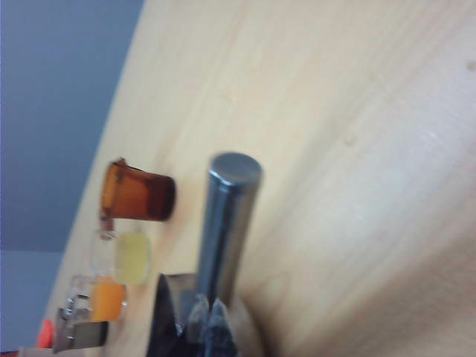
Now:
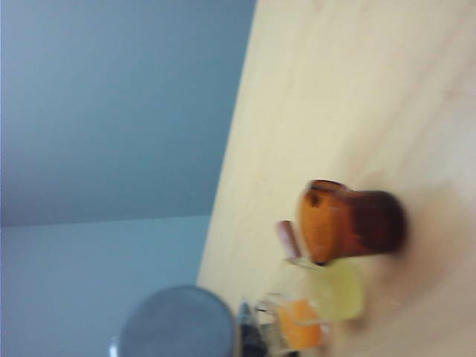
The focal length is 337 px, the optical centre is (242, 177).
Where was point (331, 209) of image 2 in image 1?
[114, 177]
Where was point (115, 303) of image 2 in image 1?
out of view
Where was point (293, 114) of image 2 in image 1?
[135, 129]
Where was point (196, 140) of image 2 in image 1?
[80, 169]
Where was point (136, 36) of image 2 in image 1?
[30, 54]
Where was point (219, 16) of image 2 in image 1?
[121, 55]
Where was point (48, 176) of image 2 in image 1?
out of view
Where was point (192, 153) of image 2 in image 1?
[73, 182]
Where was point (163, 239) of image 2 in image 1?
[22, 274]
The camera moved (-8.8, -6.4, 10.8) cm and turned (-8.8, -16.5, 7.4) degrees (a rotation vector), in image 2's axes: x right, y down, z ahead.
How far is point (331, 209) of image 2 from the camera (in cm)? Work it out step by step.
In image 1: (114, 177)
Lens distortion: small
Without the rotation = (114, 177) rotated by (8.8, 16.5, -7.4) degrees = (214, 136)
Disparity in x = 214 - 331 = -117 px
Pixels from centre = 214 - 242 = -28 px
Depth = (focal length × move right - pixels from centre × move ahead) / disparity = (337 × (-8.8) - (-28) × 10.8) / (-117) = (-2965.6 - (-302.4)) / (-117) = -2663.2 / (-117) = 22.8 cm
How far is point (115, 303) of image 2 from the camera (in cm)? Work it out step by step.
In image 1: out of view, so can't triangulate
Estimated depth ≈ 216.3 cm
